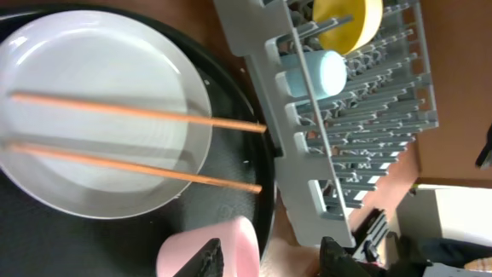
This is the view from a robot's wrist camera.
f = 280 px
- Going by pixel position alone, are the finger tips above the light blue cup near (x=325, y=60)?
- No.
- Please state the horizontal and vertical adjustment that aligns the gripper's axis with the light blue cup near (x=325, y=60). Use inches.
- Right: 2.5 in / up: 1.0 in.
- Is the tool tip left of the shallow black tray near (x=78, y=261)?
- No.
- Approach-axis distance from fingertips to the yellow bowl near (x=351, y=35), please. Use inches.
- 14.9 in.
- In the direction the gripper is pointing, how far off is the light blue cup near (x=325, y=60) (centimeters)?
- 28.8 cm.
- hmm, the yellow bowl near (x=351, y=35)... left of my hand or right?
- Right.
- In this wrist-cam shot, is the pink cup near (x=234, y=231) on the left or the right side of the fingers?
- Left.
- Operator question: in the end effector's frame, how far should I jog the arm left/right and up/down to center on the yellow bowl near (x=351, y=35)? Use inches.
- Right: 4.6 in / up: 2.0 in.
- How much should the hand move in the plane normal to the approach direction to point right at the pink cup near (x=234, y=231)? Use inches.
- Left: 1.4 in / down: 4.0 in.
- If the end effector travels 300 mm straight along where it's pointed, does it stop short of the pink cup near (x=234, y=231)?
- No.
